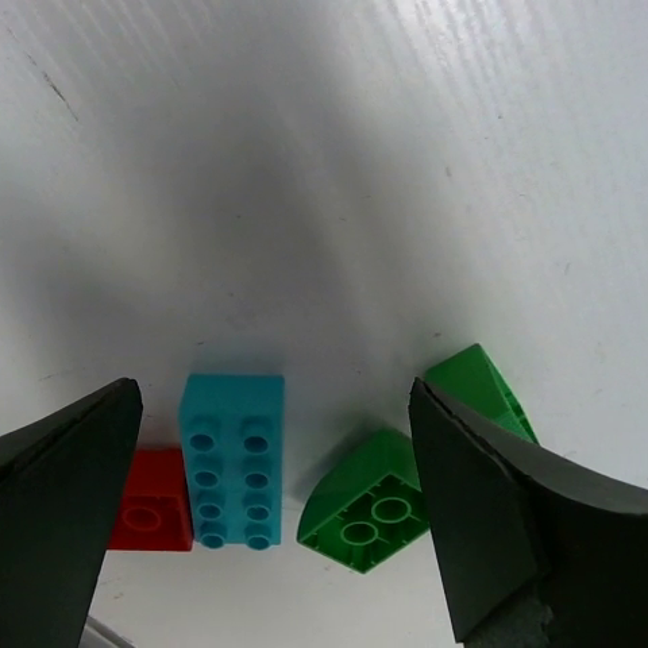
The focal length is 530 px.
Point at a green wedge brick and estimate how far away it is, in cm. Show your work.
Position in the image: (366, 512)
Endpoints: (335, 467), (400, 548)
Apparent size = sqrt((400 - 335)^2 + (548 - 467)^2) = 104 px
Actual size: about 3.7 cm
Depth = focal length * actual size / apparent size = 530 * 3.7 / 104 = 18.9 cm
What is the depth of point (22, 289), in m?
0.158
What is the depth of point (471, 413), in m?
0.116
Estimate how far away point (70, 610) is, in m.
0.105
